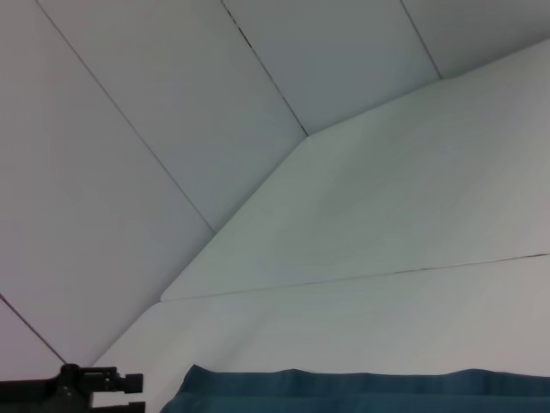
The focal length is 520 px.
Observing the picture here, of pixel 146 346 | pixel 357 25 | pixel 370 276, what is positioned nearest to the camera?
pixel 370 276

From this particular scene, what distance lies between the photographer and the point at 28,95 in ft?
3.091

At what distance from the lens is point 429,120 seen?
0.917 m

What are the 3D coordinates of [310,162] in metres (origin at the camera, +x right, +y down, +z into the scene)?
(0.070, -0.106, 1.163)

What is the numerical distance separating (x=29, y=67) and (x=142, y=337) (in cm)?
52.5

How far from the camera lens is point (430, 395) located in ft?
1.311

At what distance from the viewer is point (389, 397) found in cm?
42.2

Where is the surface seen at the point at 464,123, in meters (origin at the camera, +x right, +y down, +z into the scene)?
(0.286, -0.133, 0.811)

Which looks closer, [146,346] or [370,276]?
[370,276]

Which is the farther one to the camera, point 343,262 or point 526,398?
point 343,262

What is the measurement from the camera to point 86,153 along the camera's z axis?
998 mm

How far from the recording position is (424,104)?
1005 millimetres

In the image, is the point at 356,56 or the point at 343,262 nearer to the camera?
the point at 343,262

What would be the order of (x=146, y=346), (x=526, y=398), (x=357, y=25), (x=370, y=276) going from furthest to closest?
(x=357, y=25) > (x=146, y=346) > (x=370, y=276) > (x=526, y=398)

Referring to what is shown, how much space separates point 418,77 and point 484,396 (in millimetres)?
803

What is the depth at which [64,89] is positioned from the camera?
0.982 meters

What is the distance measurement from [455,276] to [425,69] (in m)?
0.638

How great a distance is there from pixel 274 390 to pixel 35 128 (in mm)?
688

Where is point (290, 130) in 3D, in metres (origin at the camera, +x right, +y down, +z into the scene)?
(0.026, -0.199, 1.312)

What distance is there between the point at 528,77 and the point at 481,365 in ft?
1.899

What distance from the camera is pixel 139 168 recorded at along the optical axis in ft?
3.481

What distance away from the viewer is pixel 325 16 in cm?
107.6

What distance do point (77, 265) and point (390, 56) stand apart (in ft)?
2.390
